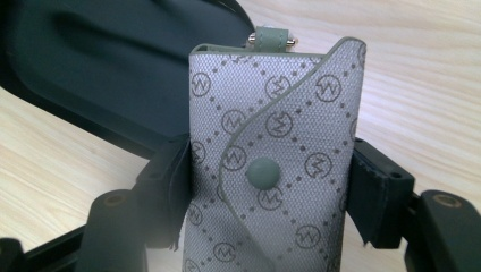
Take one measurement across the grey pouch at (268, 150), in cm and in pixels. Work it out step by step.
True span ≈ 5.2 cm
Edge pixels: (192, 148), (351, 153)
Span in the image = √((351 - 192)² + (153 - 148)²) = 159 px
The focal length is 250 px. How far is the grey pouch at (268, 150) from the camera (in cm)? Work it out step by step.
Distance from the camera = focal length · true span / span in the image = 250 · 5.2 / 159 = 8.2 cm
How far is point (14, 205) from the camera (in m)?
0.266
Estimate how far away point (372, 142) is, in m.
0.197
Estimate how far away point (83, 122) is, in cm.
24.8
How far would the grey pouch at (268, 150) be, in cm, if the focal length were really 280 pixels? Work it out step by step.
Distance from the camera = focal length · true span / span in the image = 280 · 5.2 / 159 = 9.2 cm
